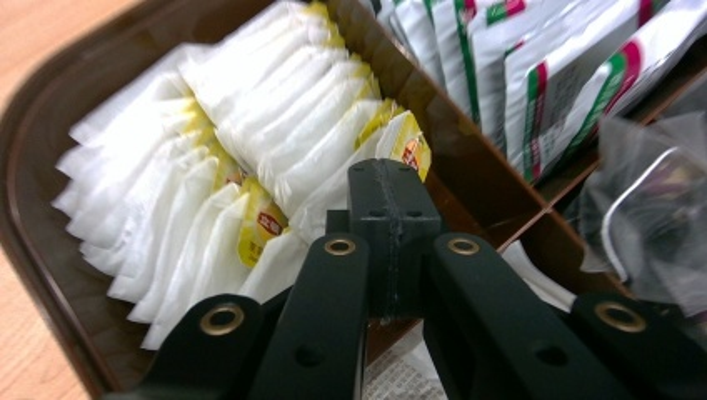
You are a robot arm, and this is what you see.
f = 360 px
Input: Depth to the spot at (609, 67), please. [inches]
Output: 3.9 inches
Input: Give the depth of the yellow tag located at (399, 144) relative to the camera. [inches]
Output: 5.1 inches
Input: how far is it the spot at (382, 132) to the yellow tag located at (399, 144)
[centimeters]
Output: 0.8 centimeters
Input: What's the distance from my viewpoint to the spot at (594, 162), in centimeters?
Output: 11.1 centimeters
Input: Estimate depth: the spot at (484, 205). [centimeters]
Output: 13.4 centimeters
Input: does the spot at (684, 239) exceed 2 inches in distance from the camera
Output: Yes
